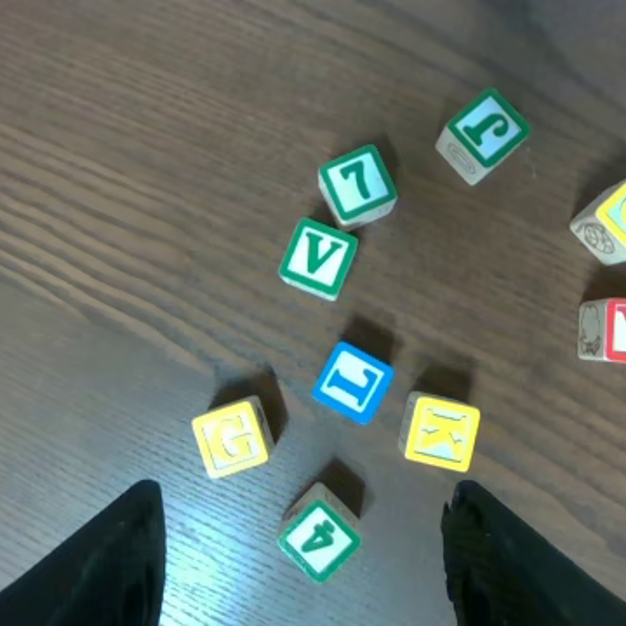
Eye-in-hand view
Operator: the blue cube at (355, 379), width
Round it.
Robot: 1 in
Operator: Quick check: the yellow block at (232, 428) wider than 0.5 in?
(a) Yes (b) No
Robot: a
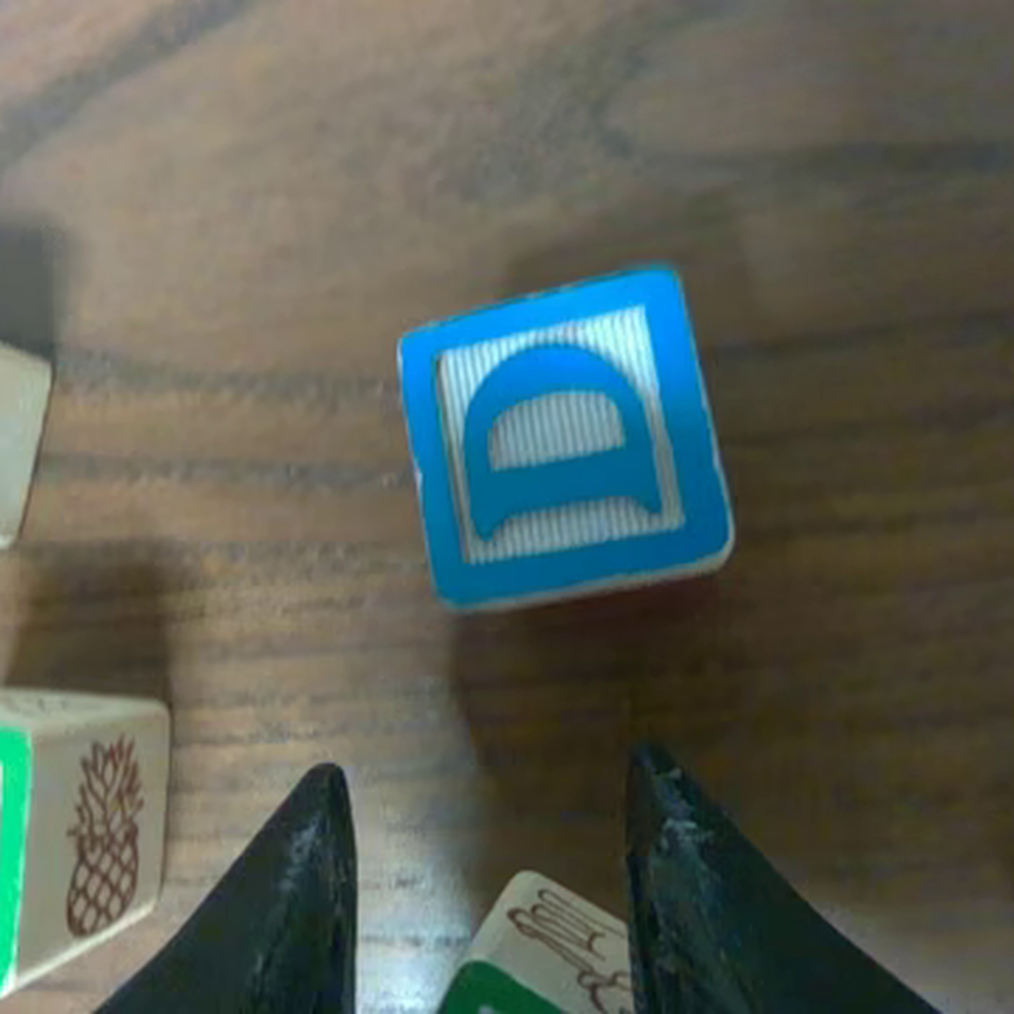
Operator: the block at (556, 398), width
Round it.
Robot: 1 in
